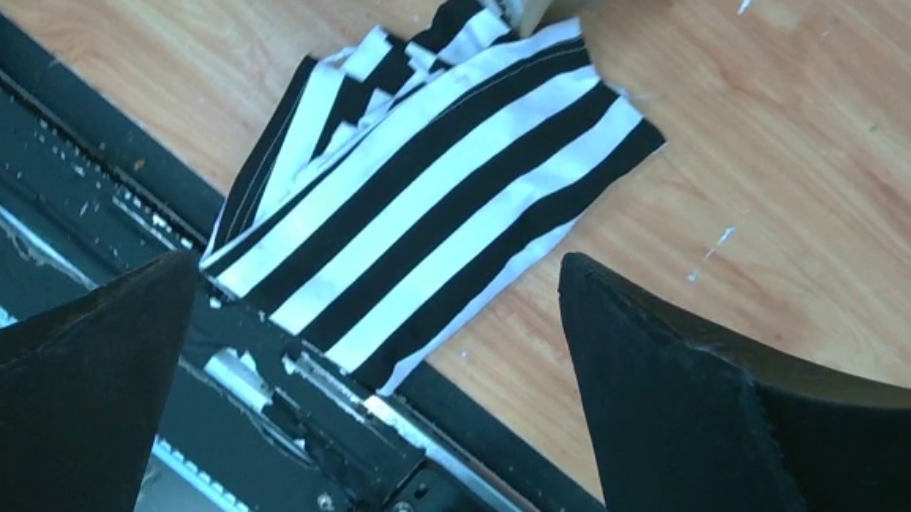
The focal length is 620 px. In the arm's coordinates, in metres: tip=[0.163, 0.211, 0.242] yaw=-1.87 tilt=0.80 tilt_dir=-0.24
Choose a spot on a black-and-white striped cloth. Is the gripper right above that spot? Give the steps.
Black-and-white striped cloth: pixel (422, 168)
Going straight down, the gripper lands at: (412, 196)
Error right in the image ≈ 0.005 m
Error up in the image ≈ 0.016 m
Image right, in the arm's axes = (cos(yaw), sin(yaw)) = (cos(-1.87), sin(-1.87)) = (-0.295, -0.956)
Image up, in the arm's axes = (-sin(yaw), cos(yaw)) = (0.956, -0.295)
Move = error right × image right + error up × image up = 0.005 × (-0.295, -0.956) + 0.016 × (0.956, -0.295) = (0.014, -0.009) m
Target = tip + move = (0.163, 0.211) + (0.014, -0.009) = (0.177, 0.202) m
Length of the move = √(0.014² + (-0.009)²) = 0.017 m
Lined up (within 0.02 m)? 0.017 < 0.02, so yes
